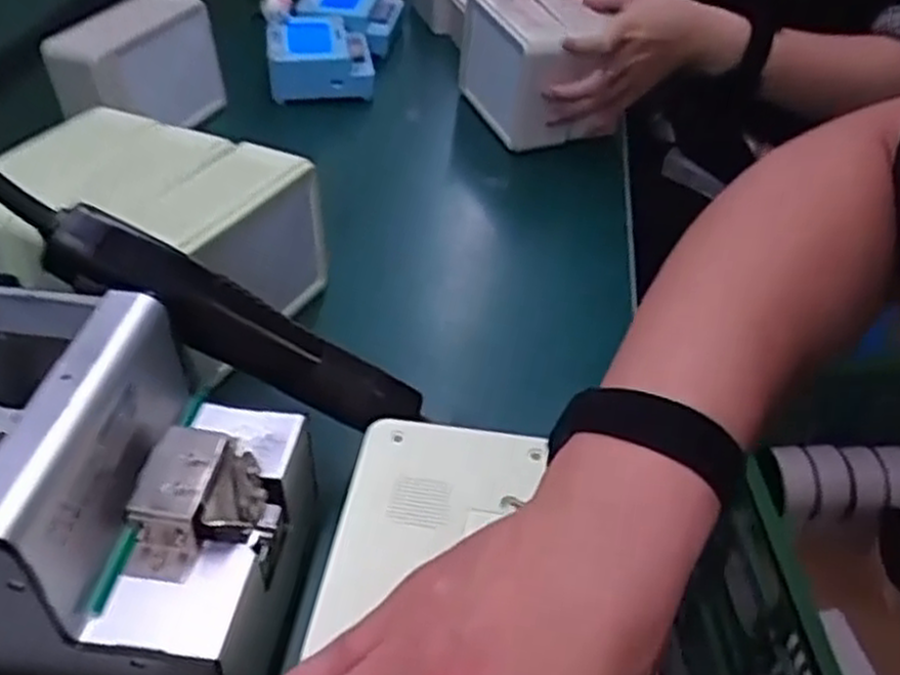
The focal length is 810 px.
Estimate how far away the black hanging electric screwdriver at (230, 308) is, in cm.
41.0
